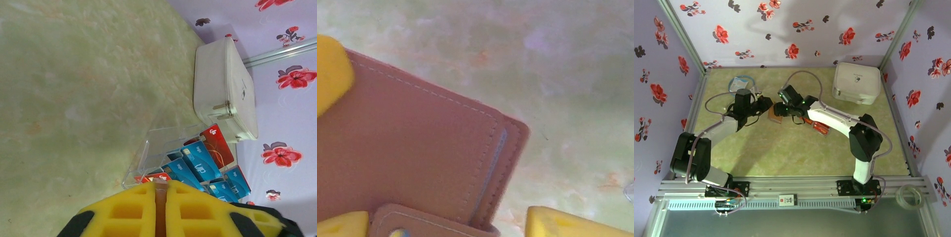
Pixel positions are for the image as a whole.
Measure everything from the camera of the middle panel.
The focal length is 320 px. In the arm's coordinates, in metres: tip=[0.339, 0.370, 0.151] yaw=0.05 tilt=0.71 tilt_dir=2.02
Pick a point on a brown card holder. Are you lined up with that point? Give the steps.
Brown card holder: pixel (400, 157)
Going straight down, the gripper lands at: (456, 220)
Offset right in the image: about -0.013 m
Offset up in the image: about 0.021 m
Image right, in the arm's axes = (cos(yaw), sin(yaw)) = (cos(0.05), sin(0.05)) = (0.999, 0.050)
Image up, in the arm's axes = (-sin(yaw), cos(yaw)) = (-0.050, 0.999)
Move = offset right * image right + offset up * image up = -0.013 * (0.999, 0.050) + 0.021 * (-0.050, 0.999) = (-0.014, 0.020) m
Target = tip + move = (0.339, 0.370) + (-0.014, 0.020) = (0.325, 0.390) m
Distance to move = sqrt((-0.014)^2 + 0.020^2) = 0.024 m
Lined up (within 0.02 m)? 0.024 >= 0.02, so no
